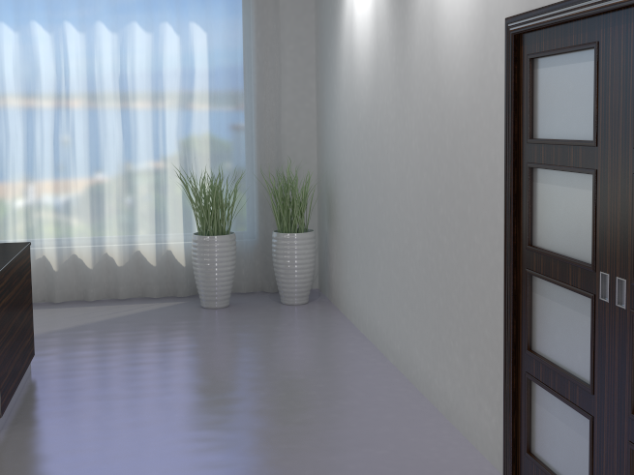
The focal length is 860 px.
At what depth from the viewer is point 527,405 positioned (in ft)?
12.2

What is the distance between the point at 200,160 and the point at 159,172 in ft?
1.31

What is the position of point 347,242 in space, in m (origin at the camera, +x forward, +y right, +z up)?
(7.05, 0.25, -0.04)

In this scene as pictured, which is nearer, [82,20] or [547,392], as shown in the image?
[547,392]

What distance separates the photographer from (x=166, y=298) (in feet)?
26.4

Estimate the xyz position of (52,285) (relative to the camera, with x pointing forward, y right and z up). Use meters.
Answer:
(7.86, -2.40, -0.44)

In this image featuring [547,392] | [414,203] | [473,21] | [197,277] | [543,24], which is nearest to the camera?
[543,24]

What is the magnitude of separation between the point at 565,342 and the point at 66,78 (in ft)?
18.6

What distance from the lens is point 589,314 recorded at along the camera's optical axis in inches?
125

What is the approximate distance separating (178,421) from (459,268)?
1743 millimetres

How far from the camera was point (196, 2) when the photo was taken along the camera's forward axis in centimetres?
780

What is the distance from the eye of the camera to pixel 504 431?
153 inches

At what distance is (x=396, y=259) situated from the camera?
559 cm

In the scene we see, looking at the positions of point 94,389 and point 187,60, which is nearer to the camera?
point 94,389

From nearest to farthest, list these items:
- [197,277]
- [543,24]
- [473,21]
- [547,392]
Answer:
[543,24] → [547,392] → [473,21] → [197,277]

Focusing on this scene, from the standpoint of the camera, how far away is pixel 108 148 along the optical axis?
7825mm

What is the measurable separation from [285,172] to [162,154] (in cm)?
117

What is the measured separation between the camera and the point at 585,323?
320 centimetres

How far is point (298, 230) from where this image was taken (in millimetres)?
7580

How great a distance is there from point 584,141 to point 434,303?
1.93 m

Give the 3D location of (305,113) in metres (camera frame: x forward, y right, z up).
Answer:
(8.17, -0.11, 1.19)

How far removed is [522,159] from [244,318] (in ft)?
13.0
